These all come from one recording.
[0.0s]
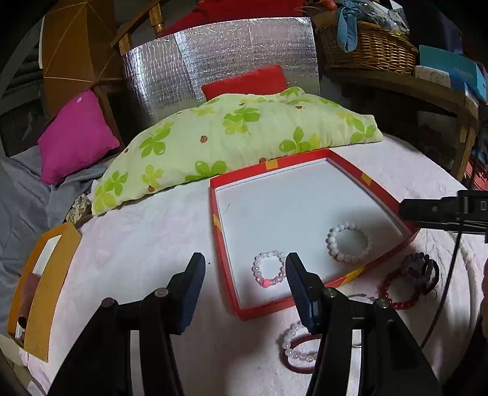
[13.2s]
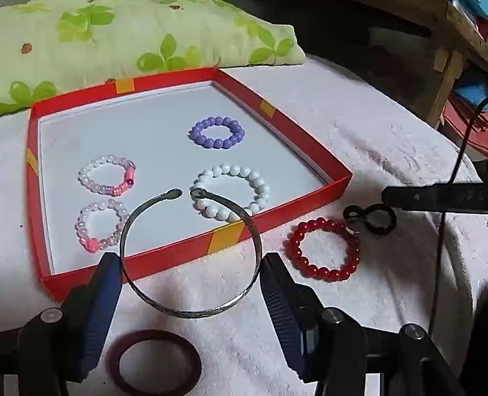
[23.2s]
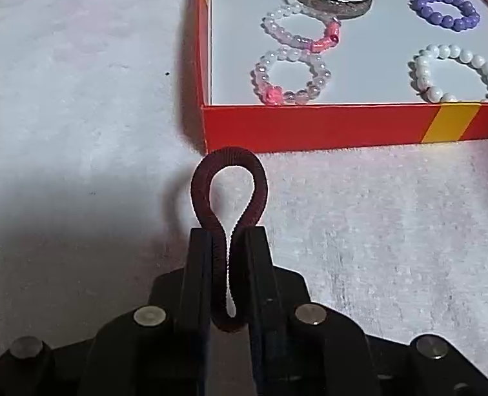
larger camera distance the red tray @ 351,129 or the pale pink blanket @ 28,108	pale pink blanket
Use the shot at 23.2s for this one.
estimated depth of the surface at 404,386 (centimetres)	7.1
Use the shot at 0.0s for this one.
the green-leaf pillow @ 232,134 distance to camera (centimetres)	41.2
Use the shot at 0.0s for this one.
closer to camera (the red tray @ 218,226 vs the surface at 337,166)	red tray @ 218,226
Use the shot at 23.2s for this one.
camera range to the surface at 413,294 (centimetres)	15.3
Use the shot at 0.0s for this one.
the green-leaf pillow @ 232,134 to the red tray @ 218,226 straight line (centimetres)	25.0
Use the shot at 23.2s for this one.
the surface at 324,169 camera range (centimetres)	18.9
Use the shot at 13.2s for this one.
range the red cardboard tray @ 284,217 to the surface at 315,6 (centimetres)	105.2
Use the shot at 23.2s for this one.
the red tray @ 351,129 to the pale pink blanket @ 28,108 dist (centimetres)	18.8
